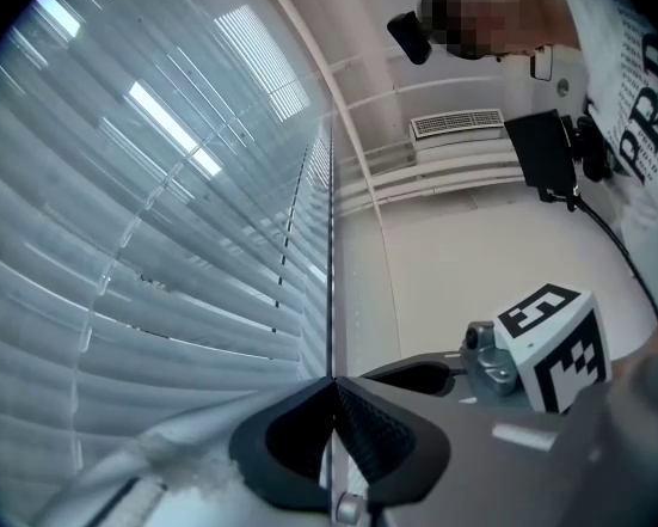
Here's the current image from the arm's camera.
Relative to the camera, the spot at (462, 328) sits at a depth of 1.33 m.
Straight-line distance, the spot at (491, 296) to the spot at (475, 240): 0.64 m.
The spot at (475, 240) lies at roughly 1.64 m from the camera.
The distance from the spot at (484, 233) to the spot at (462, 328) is 1.10 m.
